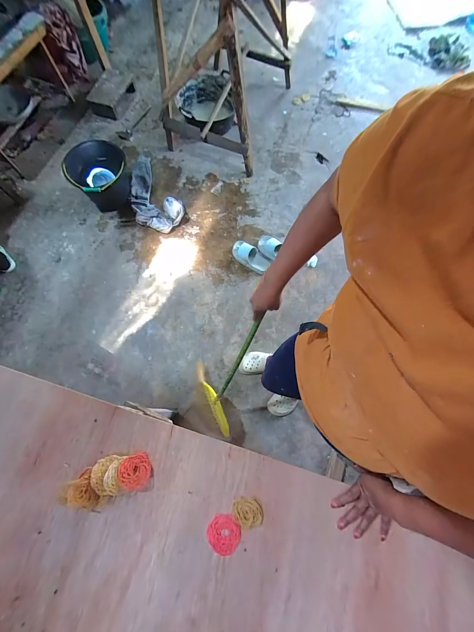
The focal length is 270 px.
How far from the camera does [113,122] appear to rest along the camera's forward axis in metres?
1.99

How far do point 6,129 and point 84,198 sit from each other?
2.828ft

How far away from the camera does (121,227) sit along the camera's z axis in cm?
167.5

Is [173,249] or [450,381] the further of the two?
[173,249]

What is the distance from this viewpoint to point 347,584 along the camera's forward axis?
0.52m

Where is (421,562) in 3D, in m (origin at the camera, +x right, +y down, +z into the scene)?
(0.371, 0.496, 0.536)

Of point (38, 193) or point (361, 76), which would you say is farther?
point (361, 76)

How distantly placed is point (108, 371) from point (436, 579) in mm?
1390

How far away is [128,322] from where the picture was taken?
146.6 cm

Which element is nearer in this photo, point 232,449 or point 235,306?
point 232,449

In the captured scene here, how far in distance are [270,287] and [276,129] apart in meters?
1.84

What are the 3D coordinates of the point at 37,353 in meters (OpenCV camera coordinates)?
(-1.025, 0.192, 1.366)

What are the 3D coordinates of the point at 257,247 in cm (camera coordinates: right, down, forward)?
(12.2, -39.9, 155.7)

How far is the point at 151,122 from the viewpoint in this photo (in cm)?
197.0

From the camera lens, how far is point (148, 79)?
82.89 inches

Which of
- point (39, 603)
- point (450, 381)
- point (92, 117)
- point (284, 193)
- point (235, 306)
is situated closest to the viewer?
point (450, 381)

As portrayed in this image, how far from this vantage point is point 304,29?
6.507ft

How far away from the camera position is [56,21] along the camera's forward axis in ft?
5.71

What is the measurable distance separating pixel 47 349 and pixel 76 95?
2005 millimetres

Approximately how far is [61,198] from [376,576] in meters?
2.27

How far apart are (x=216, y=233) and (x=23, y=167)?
1.53 metres

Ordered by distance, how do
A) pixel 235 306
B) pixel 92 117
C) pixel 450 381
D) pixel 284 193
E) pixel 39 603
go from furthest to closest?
pixel 92 117, pixel 284 193, pixel 235 306, pixel 39 603, pixel 450 381

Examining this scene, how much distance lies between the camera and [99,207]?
1703 mm
